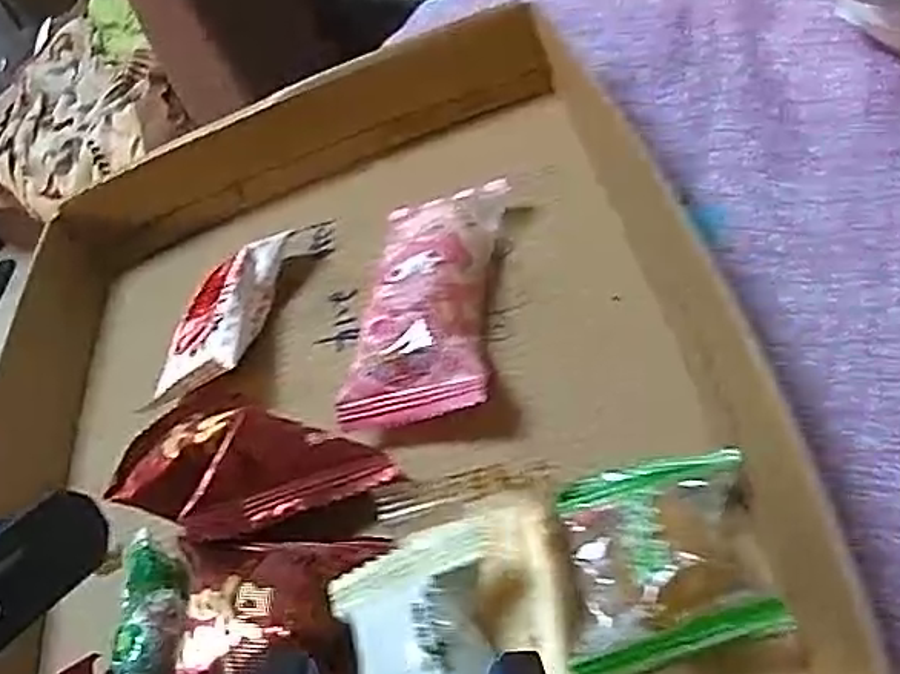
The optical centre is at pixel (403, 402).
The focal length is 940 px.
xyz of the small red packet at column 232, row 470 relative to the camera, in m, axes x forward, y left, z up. [0.224, 0.038, -0.009]
